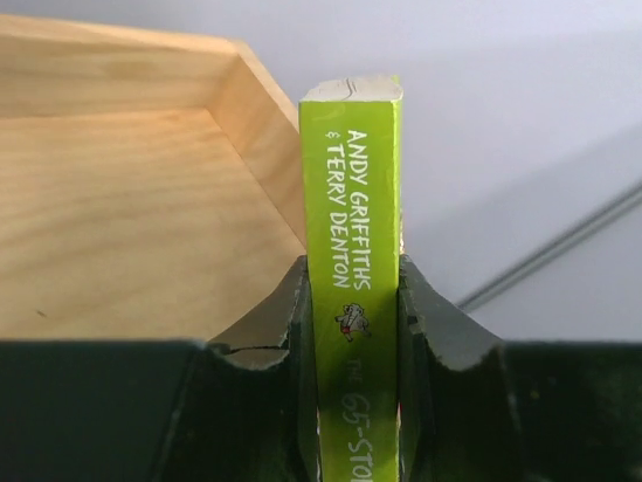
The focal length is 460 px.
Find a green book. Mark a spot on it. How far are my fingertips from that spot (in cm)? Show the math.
Where the fingertips would meet: at (367, 264), depth ≈ 14.9 cm
Green book: at (350, 118), depth ≈ 9.9 cm
Forward = object depth - fingertip depth = 9.9 - 14.9 = -5.0 cm
Right of the fingertips ≈ -0.3 cm
Down from the fingertips ≈ -3.8 cm
Total distance = sqrt(forward^2 + right^2 + down^2) = sqrt((-5.0)^2 + (-0.3)^2 + (-3.8)^2) = 6.3 cm
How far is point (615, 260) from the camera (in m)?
0.887
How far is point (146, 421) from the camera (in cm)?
3.0
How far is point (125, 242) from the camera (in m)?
0.222
